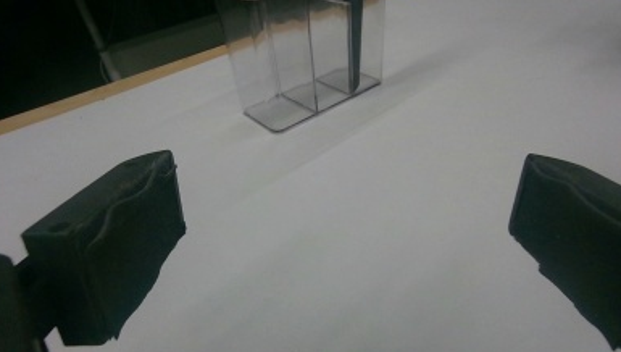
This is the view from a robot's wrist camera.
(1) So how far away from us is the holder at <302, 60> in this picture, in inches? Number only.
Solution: 10.6
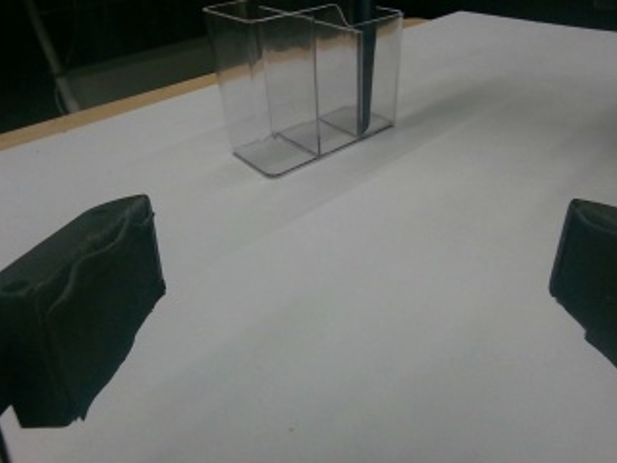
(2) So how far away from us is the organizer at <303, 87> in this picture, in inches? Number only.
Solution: 10.7
